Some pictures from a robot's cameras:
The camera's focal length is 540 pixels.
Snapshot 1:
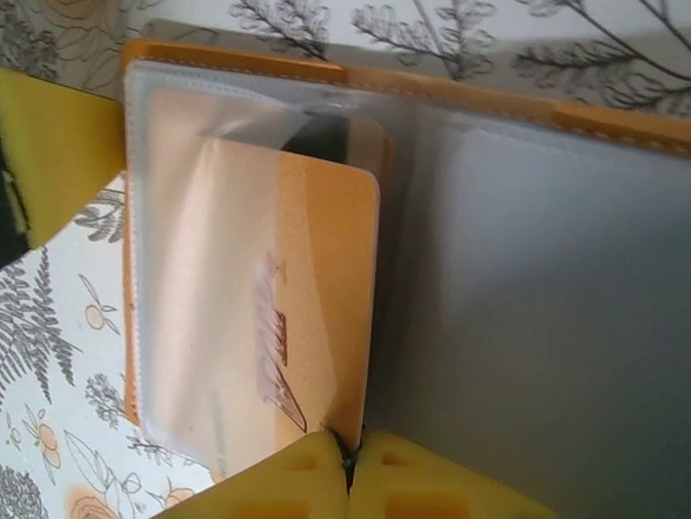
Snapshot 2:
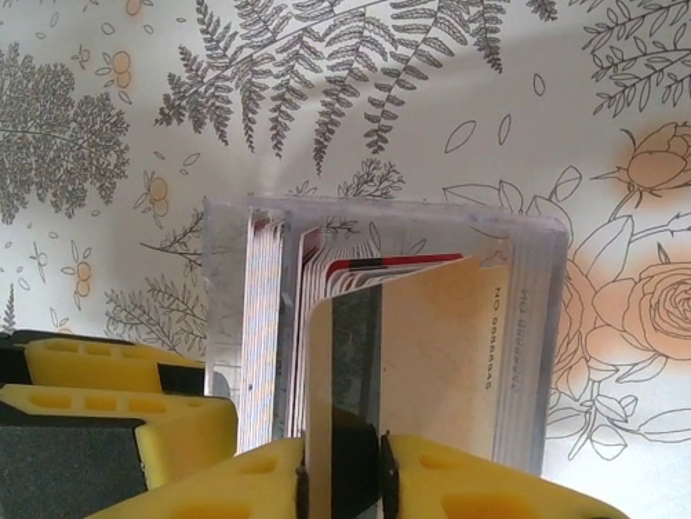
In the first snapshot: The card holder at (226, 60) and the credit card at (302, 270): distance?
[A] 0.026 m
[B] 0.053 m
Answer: B
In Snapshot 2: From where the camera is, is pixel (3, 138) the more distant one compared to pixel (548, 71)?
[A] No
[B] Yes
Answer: B
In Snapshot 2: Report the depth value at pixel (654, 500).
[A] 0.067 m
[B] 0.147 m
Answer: B
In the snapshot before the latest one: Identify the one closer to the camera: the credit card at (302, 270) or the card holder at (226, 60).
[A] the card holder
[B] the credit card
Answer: B
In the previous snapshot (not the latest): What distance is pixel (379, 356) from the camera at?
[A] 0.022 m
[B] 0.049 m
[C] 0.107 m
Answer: C
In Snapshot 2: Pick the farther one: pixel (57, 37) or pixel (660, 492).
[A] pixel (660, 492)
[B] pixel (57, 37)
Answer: B
